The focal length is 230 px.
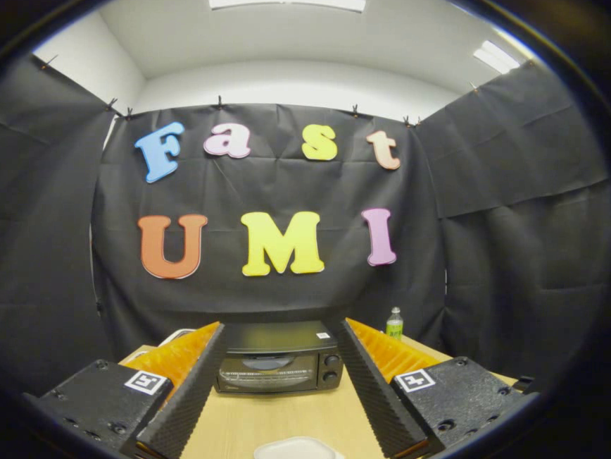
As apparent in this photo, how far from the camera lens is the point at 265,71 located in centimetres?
132.7

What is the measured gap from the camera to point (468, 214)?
0.97 m

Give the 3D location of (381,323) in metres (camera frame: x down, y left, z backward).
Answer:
(0.514, -0.376, -0.960)

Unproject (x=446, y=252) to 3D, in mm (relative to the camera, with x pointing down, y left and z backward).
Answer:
(141, -797, -1082)

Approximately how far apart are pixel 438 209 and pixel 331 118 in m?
0.88

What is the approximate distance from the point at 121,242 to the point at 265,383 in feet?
2.74

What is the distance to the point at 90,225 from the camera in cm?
64.7

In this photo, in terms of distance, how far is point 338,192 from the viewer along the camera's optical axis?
3.581ft

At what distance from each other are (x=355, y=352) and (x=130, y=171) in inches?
46.04

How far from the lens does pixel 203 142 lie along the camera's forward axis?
0.96 meters

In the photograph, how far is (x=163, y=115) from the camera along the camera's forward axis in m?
0.91

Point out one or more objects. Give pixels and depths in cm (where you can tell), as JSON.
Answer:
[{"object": "wooden table", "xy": [283, 418]}, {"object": "black toaster oven", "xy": [277, 362], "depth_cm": 42.4}, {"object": "shallow white tray", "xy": [295, 455]}, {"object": "small green-labelled bottle", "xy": [394, 323], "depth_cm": 68.1}]

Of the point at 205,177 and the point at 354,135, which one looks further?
the point at 354,135

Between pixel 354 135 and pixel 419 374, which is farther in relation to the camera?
pixel 354 135

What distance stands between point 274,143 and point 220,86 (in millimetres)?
792

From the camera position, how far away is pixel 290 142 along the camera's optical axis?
3.552 feet

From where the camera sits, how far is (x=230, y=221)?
36.15 inches

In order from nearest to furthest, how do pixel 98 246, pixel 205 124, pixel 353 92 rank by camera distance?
pixel 98 246, pixel 205 124, pixel 353 92
